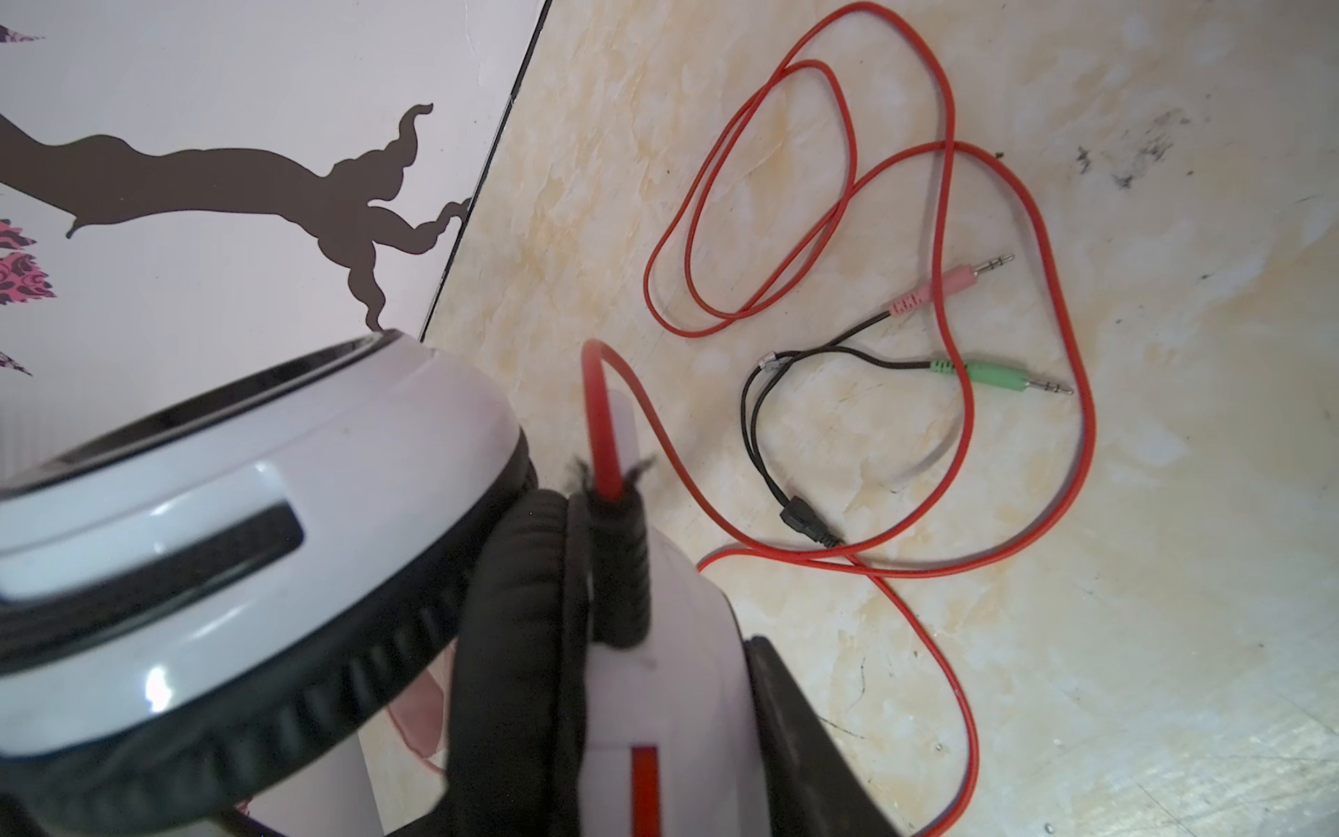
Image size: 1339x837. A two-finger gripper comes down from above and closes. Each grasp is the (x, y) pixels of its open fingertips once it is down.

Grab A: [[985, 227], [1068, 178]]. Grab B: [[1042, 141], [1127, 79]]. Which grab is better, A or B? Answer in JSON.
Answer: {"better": "A", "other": "misses"}

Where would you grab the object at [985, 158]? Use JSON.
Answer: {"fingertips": [[988, 230], [1067, 183]]}

